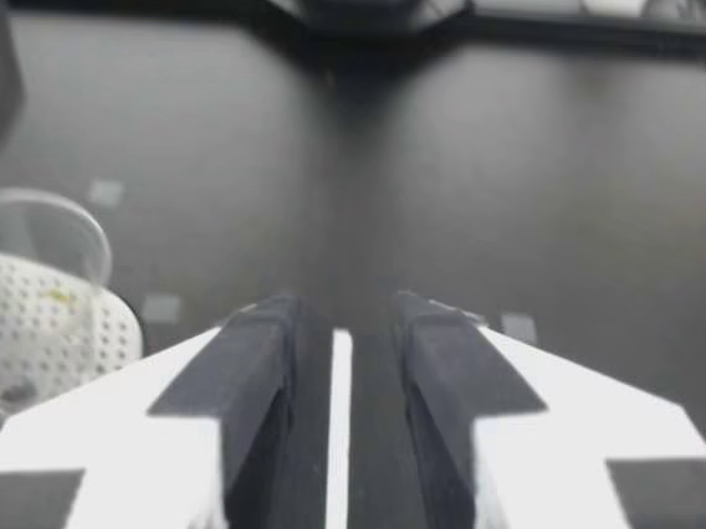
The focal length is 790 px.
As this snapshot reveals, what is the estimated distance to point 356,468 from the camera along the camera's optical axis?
401 millimetres

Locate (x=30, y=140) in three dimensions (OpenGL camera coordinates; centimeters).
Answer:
(-21.8, 8.4, -54.0)

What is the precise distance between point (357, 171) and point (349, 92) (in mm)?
87

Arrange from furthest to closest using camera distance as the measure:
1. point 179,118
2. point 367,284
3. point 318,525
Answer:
point 179,118 > point 367,284 > point 318,525

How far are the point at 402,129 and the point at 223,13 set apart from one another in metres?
0.197

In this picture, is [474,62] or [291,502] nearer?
[291,502]

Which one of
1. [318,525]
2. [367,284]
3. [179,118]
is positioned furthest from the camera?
[179,118]

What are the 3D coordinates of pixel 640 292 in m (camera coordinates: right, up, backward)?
(0.179, -0.017, -0.490)

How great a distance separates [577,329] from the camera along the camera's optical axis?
46.8cm

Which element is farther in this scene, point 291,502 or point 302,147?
point 302,147

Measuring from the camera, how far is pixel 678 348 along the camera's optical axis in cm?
46.4

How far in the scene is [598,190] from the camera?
0.548 m

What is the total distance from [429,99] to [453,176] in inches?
3.33

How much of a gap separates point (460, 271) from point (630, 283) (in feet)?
0.354

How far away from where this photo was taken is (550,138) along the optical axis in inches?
22.90

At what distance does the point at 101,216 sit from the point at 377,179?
0.592 feet

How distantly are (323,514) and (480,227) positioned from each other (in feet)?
0.719

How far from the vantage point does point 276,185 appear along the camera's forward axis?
528 millimetres

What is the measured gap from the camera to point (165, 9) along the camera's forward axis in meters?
0.653

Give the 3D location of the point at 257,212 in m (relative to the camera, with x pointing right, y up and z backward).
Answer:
(-0.061, 0.033, -0.510)

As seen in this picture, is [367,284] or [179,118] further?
[179,118]

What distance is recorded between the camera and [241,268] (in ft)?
1.573

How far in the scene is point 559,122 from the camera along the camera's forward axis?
0.594m
